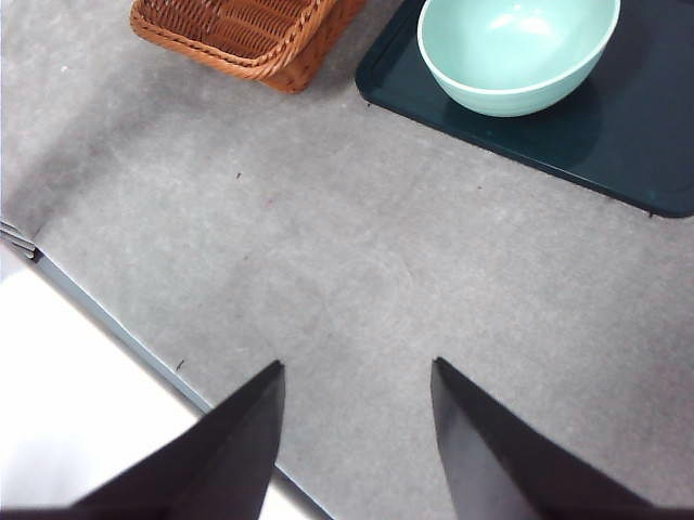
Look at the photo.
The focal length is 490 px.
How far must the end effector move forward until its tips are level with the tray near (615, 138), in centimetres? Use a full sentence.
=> Looking down the gripper's axis, the fingertips are behind the tray near (615, 138) by 21.7cm.
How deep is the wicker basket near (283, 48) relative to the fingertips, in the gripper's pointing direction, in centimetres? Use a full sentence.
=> Measured along the approach axis, the fingertips are short of the wicker basket near (283, 48) by 28.2cm.
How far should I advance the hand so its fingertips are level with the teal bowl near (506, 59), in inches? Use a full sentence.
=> For the fingertips to be even with the teal bowl near (506, 59), the arm must advance 11.1in.
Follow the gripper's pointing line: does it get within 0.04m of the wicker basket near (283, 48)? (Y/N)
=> N
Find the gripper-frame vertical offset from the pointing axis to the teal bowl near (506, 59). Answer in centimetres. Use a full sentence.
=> For the arm to point straight at the teal bowl near (506, 59), its up/down shift in the gripper's own frame is 7.8cm up.
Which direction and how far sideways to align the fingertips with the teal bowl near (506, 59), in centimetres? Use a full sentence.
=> The lateral offset of the teal bowl near (506, 59) from the gripper fingertips is 11.0cm right.
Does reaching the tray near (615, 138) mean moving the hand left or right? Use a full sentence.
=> With respect to the fingers, the tray near (615, 138) is located on the right.
